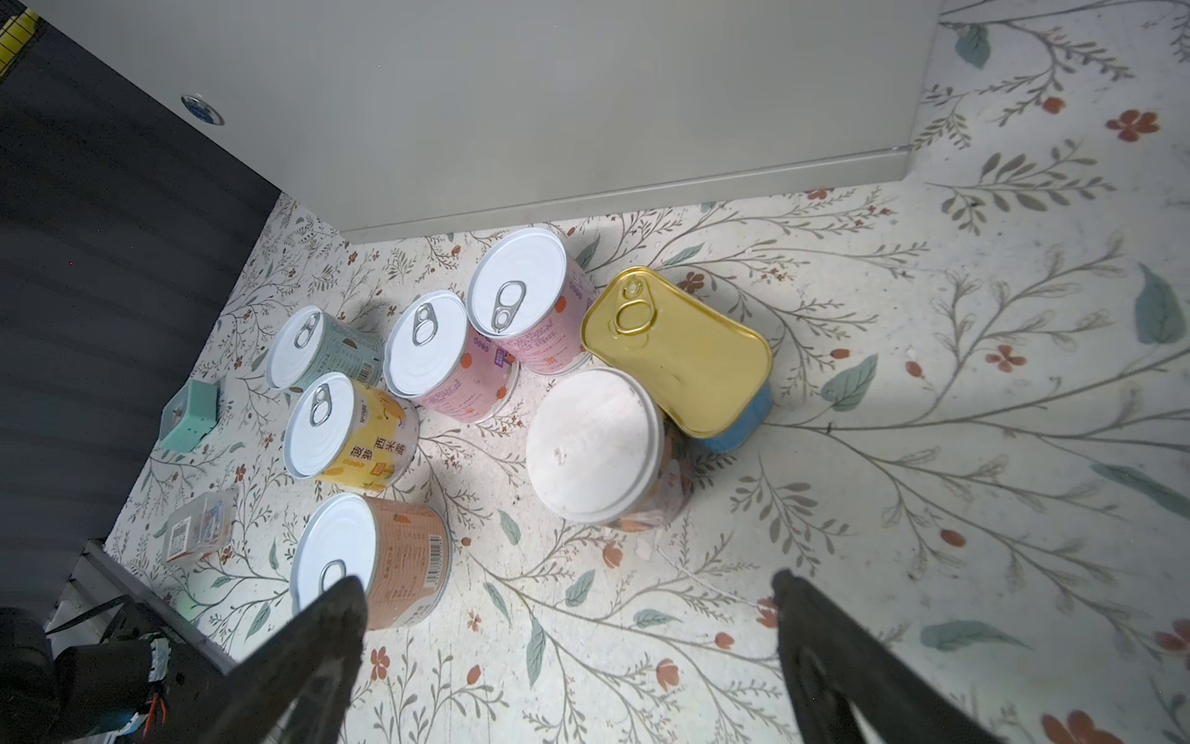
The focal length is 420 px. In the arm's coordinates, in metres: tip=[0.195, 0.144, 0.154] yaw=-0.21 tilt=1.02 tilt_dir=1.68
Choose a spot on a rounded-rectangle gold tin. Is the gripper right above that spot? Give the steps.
Rounded-rectangle gold tin: at (676, 354)
Going straight down, the gripper lands at: (699, 594)
Gap right in the picture: about 0.013 m (measured parallel to the ground, though from here the point appears left of the landing spot)
Gap up in the picture: about 0.100 m
Picture right, in the arm's axes = (cos(yaw), sin(yaw)) = (cos(-0.21), sin(-0.21)) = (0.978, -0.208)
Picture up, in the arm's axes = (-sin(yaw), cos(yaw)) = (0.208, 0.978)
Move = gap right * picture right + gap up * picture up = 0.013 * (0.978, -0.208) + 0.100 * (0.208, 0.978) = (0.034, 0.095) m
Target = tip + move = (0.195, 0.144) + (0.034, 0.095) = (0.229, 0.239) m
Distance to move = sqrt(0.034^2 + 0.095^2) = 0.101 m
Lined up (within 0.02 m)? 0.101 >= 0.02, so no
